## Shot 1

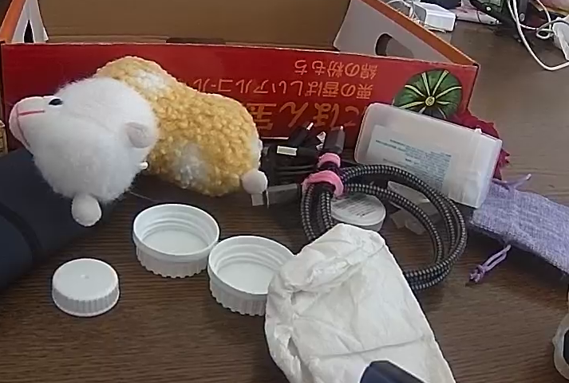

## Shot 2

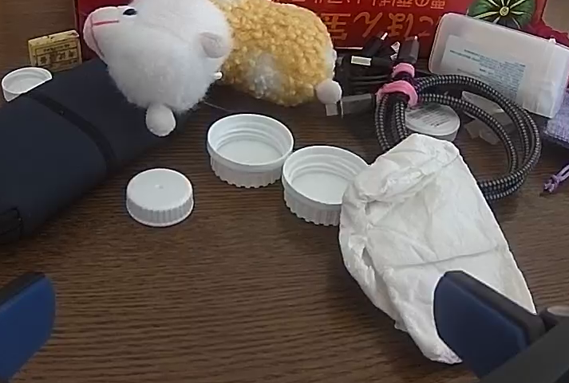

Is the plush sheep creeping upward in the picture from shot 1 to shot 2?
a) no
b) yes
b
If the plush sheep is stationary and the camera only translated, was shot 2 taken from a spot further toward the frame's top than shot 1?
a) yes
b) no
b
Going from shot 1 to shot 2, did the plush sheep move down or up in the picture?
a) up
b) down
a
